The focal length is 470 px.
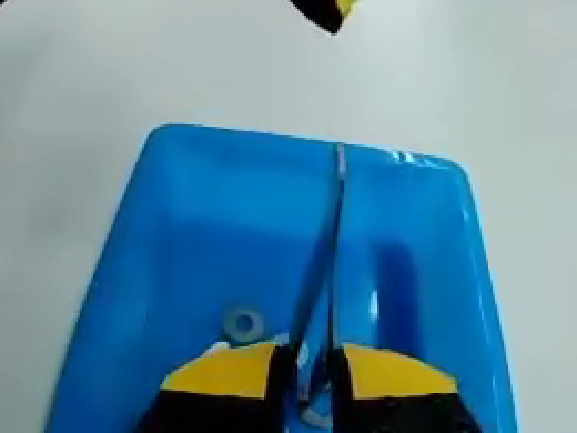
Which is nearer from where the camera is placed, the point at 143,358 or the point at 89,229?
the point at 143,358

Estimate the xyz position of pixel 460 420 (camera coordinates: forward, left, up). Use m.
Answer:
(0.076, -0.030, -0.039)

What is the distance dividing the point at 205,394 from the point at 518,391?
0.465 ft

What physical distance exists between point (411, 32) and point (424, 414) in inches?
13.32

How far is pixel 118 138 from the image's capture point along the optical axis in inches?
9.41

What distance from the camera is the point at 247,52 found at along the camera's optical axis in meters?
0.305

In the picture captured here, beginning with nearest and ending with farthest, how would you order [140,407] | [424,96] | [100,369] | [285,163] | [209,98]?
1. [100,369]
2. [140,407]
3. [285,163]
4. [209,98]
5. [424,96]

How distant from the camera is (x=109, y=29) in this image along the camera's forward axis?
0.308 m

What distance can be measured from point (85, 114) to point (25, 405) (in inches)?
6.53

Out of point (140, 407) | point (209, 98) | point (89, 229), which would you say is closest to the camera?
point (140, 407)

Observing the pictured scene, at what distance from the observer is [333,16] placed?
103 millimetres

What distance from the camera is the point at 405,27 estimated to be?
1.163ft

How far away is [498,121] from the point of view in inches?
11.24

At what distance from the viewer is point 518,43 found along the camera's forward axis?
36.8cm

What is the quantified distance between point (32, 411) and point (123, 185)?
117 mm

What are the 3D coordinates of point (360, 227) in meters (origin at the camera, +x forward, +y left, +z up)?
(0.202, -0.031, -0.005)

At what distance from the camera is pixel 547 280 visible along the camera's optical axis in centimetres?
20.7

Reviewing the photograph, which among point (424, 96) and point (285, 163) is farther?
point (424, 96)

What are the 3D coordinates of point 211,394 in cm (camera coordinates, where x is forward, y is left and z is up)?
(9.0, 1.6, -3.7)

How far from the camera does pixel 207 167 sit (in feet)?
0.592

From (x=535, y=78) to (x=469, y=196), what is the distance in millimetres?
236

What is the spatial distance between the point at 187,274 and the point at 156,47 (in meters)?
0.181

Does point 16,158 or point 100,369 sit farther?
point 16,158
